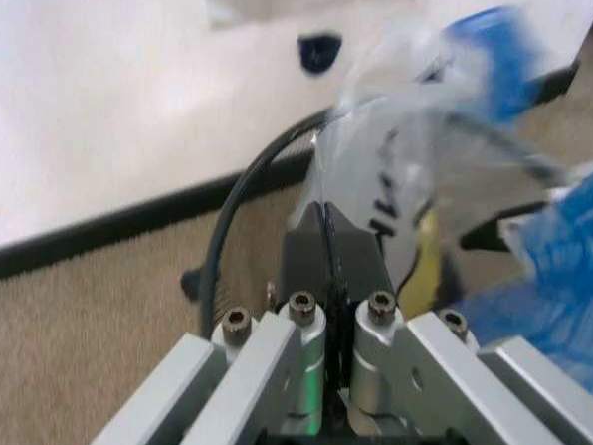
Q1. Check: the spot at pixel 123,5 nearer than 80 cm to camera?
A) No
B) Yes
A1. B)

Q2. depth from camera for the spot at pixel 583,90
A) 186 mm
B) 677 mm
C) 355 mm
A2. B)

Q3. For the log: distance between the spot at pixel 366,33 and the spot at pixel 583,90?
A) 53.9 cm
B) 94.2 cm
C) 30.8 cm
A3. A)

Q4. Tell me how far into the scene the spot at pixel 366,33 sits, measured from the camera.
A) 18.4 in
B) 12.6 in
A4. A)

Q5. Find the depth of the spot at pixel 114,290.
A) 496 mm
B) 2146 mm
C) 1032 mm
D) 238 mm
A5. A)

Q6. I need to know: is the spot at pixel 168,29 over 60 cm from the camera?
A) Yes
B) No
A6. B)

